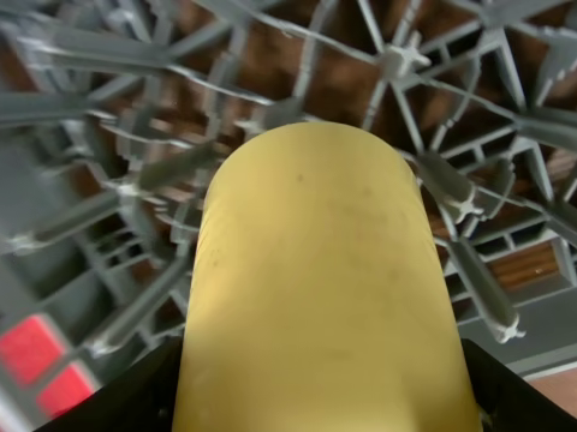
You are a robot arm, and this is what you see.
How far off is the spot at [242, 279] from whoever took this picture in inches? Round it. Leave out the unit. 3
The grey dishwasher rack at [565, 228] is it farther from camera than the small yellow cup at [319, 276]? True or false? True
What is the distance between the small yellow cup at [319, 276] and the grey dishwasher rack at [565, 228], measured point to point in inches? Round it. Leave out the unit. 7
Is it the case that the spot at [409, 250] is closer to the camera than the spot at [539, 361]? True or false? True
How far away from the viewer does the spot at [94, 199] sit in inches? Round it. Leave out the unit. 8
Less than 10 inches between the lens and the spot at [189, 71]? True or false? True
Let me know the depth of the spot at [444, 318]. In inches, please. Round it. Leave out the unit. 3
